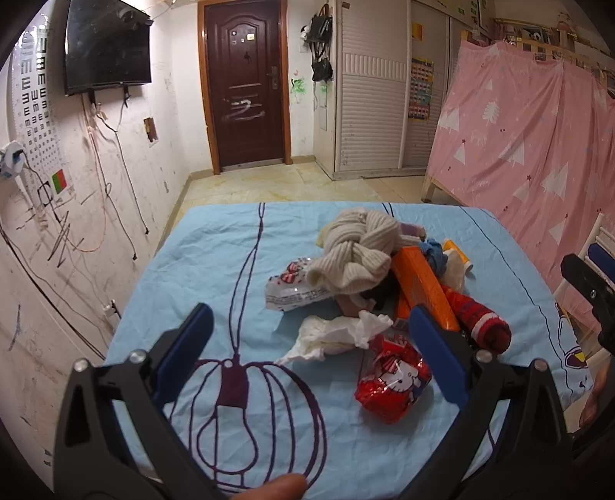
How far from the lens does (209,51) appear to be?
5.142 feet

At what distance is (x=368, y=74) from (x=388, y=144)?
0.745m

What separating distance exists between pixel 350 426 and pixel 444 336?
0.114 metres

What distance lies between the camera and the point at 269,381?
6.59 inches

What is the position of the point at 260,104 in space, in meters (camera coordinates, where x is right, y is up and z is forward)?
(-0.499, 1.509, 2.109)

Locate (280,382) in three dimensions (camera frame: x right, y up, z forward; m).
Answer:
(-0.022, -0.105, 0.167)

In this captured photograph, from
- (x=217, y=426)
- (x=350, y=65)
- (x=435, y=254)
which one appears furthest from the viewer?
(x=350, y=65)

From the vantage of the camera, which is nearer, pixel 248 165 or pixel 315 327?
pixel 315 327

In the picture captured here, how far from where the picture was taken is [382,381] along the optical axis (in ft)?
0.464

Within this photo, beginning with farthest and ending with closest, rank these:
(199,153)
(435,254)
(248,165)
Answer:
(248,165) > (199,153) > (435,254)

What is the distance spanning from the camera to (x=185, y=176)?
2.188 m

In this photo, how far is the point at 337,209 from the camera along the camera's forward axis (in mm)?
365

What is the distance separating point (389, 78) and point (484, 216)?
6.548ft

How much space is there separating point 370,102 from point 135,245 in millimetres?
2103

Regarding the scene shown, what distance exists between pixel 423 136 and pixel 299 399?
2.696 metres

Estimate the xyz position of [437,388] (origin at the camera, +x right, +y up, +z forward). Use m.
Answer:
(0.107, -0.116, 0.152)

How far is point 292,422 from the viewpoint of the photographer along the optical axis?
141 mm

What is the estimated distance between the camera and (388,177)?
2.286 metres

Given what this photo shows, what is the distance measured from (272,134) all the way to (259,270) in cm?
247.4

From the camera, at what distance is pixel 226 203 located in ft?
6.300

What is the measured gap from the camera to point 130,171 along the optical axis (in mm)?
1024

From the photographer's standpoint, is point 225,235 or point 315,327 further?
point 225,235

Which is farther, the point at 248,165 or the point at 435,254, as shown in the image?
the point at 248,165
